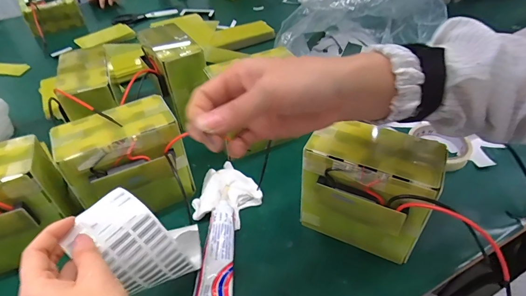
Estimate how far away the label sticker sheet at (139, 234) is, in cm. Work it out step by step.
Opposite edges: (85, 210), (188, 273)
Real size ~ 11.9 cm
Size in pixels = sqrt((188 - 85)**2 + (273 - 210)**2) = 121 px
Focal length ~ 330 px
Distance = focal length * real size / size in pixels = 330 * 11.9 / 121 = 32.5 cm
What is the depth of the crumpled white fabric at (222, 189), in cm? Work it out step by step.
Opposite edges: (233, 166), (192, 219)
Real size ~ 9.6 cm
Size in pixels = sqrt((233 - 192)**2 + (219 - 166)**2) = 67 px
Distance = focal length * real size / size in pixels = 330 * 9.6 / 67 = 47.3 cm
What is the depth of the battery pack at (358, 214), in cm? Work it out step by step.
Opposite edges: (305, 144), (439, 197)
Real size ~ 17.5 cm
Size in pixels = sqrt((439 - 305)**2 + (197 - 144)**2) = 144 px
Distance = focal length * real size / size in pixels = 330 * 17.5 / 144 = 40.1 cm
